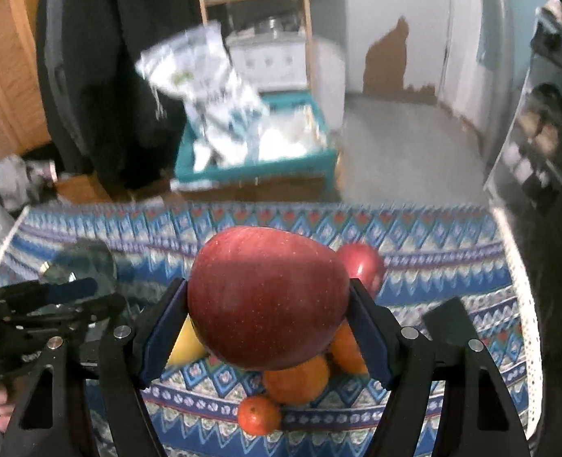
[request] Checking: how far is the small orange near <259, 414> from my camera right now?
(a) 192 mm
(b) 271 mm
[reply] a
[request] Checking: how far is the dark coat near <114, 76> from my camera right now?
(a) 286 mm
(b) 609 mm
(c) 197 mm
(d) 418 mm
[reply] d
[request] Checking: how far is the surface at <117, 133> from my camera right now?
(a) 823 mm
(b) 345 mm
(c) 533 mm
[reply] c
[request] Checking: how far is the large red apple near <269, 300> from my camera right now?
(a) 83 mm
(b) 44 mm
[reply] a
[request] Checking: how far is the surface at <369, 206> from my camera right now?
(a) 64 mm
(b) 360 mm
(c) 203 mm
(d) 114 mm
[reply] b
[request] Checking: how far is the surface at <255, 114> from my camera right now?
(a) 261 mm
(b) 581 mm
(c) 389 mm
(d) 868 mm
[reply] b
